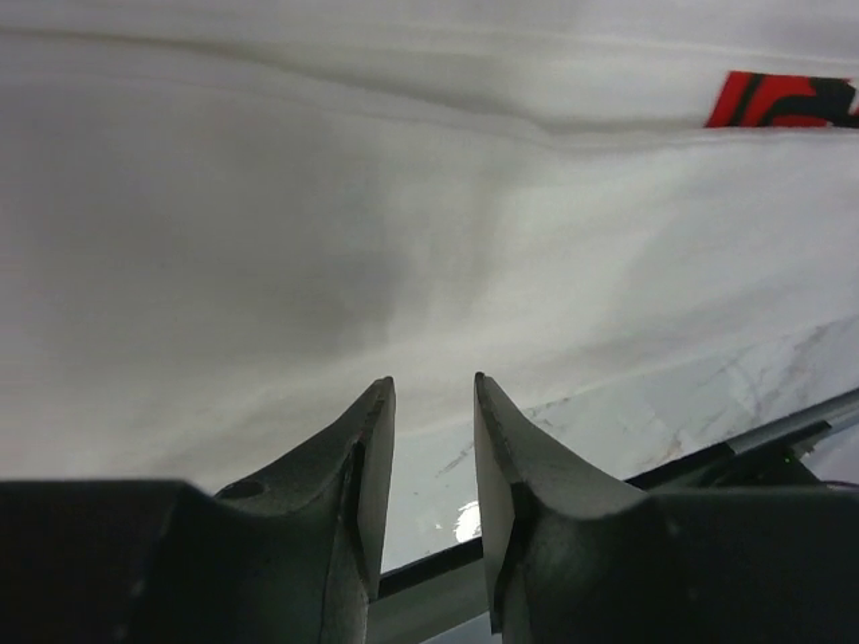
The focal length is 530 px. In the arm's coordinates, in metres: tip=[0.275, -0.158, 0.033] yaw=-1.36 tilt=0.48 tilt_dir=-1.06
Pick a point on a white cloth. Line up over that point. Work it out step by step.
White cloth: pixel (266, 211)
Going straight down, the gripper lands at: (397, 337)
Offset right in the picture ≈ -0.029 m
Offset up in the picture ≈ 0.053 m
Picture right, in the arm's axes = (cos(yaw), sin(yaw)) = (cos(-1.36), sin(-1.36)) = (0.209, -0.978)
Picture up, in the arm's axes = (-sin(yaw), cos(yaw)) = (0.978, 0.209)
Move = offset right × picture right + offset up × picture up = -0.029 × (0.209, -0.978) + 0.053 × (0.978, 0.209) = (0.046, 0.039) m
New position = tip + move = (0.275, -0.158) + (0.046, 0.039) = (0.321, -0.119) m
Distance to move = √(0.046² + 0.039²) = 0.060 m
Lined up before moving (within 0.02 m)? 0.060 ≥ 0.02, so no
